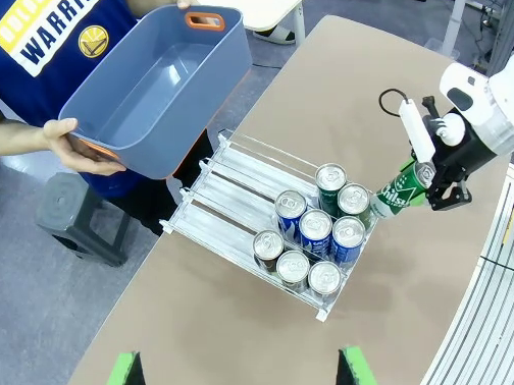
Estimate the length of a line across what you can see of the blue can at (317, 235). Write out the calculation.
Physical size ≈ 4.6 cm
Edge pixels: (301, 235), (330, 235)
Size in the image = 330 − 301 = 29 px
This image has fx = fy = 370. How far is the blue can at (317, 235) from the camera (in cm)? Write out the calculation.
Depth = focal length × physical size ÷ size in the image = 370 × 4.6 ÷ 29 = 58.7 cm
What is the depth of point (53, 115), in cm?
59.7
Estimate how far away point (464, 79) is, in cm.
33.9
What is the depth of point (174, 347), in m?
0.69
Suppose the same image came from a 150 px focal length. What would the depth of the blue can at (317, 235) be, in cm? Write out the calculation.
Depth = focal length × physical size ÷ size in the image = 150 × 4.6 ÷ 29 = 23.8 cm
